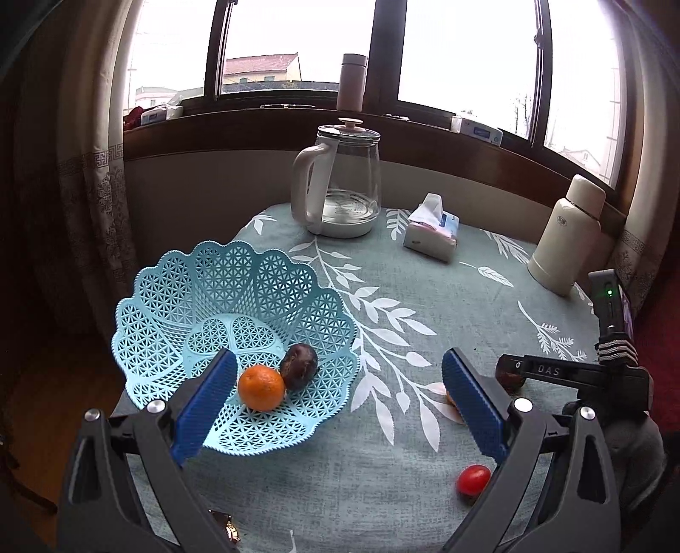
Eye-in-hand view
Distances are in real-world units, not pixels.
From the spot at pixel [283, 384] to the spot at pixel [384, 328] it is fifteen centimetres.
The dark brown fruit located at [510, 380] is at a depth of twenty-three centimetres.
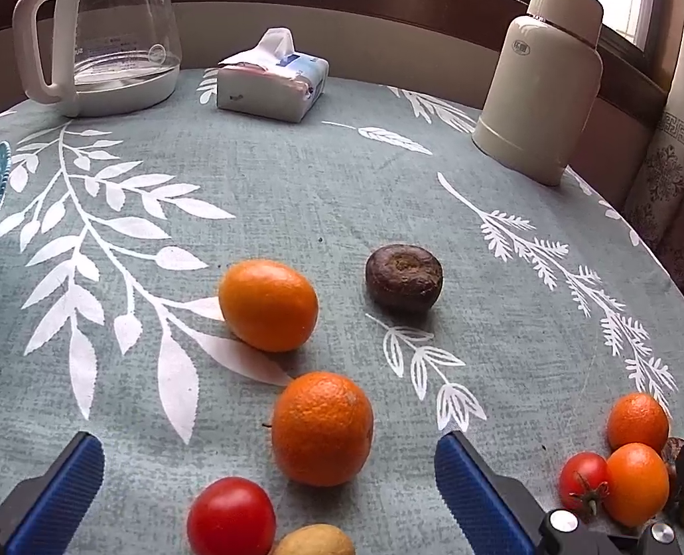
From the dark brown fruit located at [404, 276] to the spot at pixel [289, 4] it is fifty-four centimetres.
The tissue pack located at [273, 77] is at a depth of thirty-six centimetres.
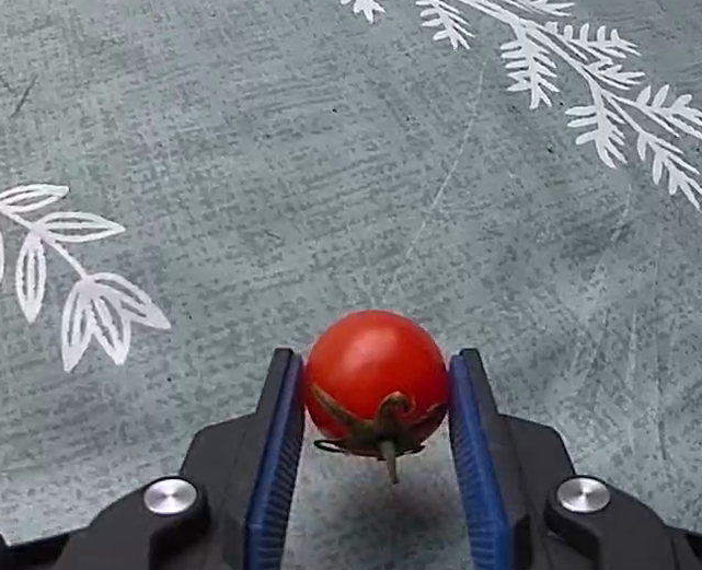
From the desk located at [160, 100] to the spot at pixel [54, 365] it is nine centimetres.
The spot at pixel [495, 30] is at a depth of twenty-three centimetres.
